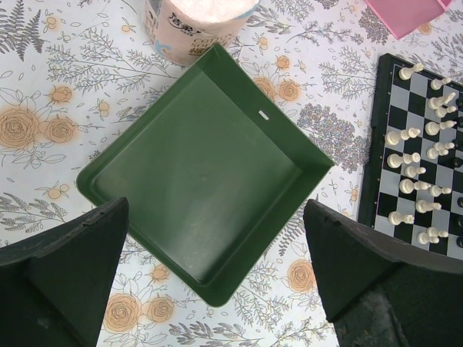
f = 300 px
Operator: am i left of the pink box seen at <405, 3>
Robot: Yes
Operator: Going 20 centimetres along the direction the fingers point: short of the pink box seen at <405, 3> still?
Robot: Yes
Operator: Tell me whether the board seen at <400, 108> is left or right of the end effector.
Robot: My answer: right.
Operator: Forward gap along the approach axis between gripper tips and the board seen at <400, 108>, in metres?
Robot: Around 0.257 metres to go.
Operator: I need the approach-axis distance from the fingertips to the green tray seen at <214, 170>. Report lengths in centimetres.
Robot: It's 14.4 centimetres.
